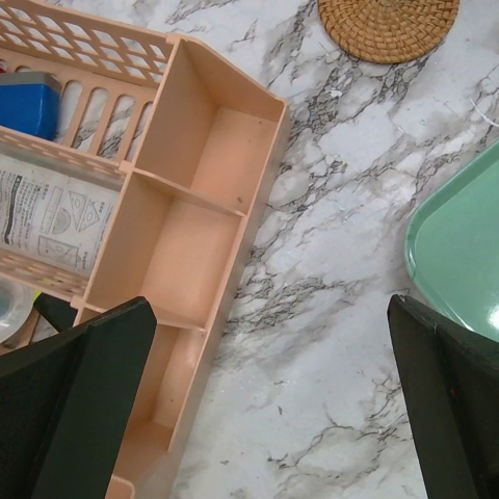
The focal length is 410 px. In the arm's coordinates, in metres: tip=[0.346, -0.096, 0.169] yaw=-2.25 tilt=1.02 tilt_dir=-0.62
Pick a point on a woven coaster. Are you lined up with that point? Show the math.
Woven coaster: pixel (386, 31)
Where the gripper would land if lowered vertically: (299, 310)
Offset right in the picture ≈ 0.072 m
Offset up in the picture ≈ 0.211 m
Picture right, in the arm's axes = (cos(yaw), sin(yaw)) = (cos(-2.25), sin(-2.25)) = (-0.628, -0.778)
Picture up, in the arm's axes = (-sin(yaw), cos(yaw)) = (0.778, -0.628)
Move = offset right × picture right + offset up × picture up = 0.072 × (-0.628, -0.778) + 0.211 × (0.778, -0.628) = (0.119, -0.189) m
Goal = tip + move = (0.346, -0.096) + (0.119, -0.189) = (0.465, -0.285) m
Distance to move = √(0.119² + (-0.189)²) = 0.223 m
Lined up (within 0.02 m)? 0.223 ≥ 0.02, so no
